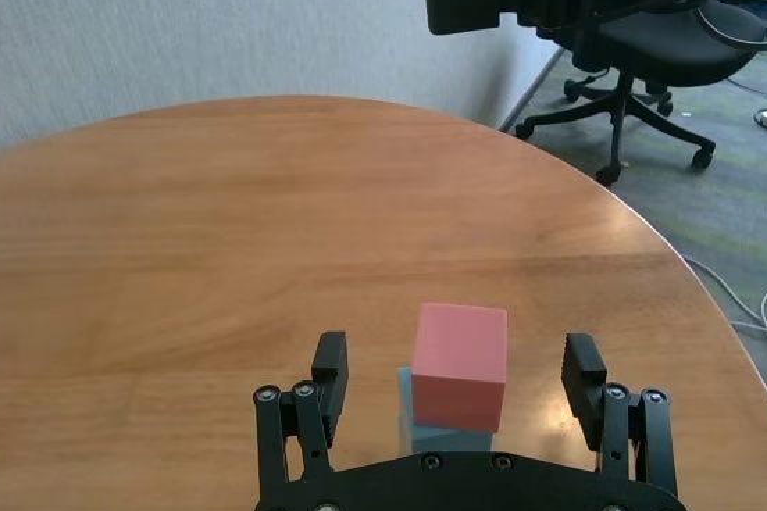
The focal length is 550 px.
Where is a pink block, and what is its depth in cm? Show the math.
Pixel: (460, 357)
Edge pixels: (413, 364), (504, 371)
Apparent span = √((504 − 413)² + (371 − 364)²) = 91 px
Actual span ≈ 2.6 cm
Depth = focal length × actual span / apparent span = 550 × 2.6 / 91 = 15.7 cm
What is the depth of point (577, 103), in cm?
206.6
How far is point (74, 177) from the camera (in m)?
0.41
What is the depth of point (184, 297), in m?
0.32
